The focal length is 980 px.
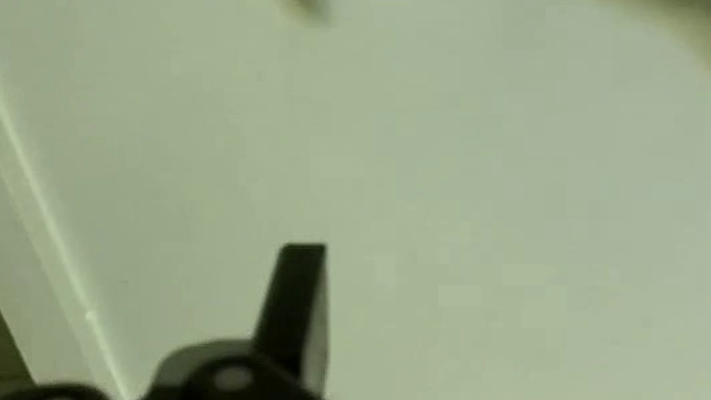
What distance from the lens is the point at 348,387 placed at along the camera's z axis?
0.246 m

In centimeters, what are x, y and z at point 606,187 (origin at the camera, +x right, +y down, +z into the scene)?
(4.7, -0.2, 18.3)

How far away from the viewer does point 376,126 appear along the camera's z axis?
21.0 centimetres

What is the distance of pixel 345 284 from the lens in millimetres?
234

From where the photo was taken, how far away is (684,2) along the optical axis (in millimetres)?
160

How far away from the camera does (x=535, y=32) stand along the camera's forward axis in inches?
6.99

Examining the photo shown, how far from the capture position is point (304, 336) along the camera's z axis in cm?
13.0

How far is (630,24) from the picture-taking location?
0.167m

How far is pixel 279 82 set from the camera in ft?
0.726

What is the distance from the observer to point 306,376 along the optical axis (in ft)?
0.432

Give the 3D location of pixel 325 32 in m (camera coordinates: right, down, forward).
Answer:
(-0.006, -0.035, 0.207)
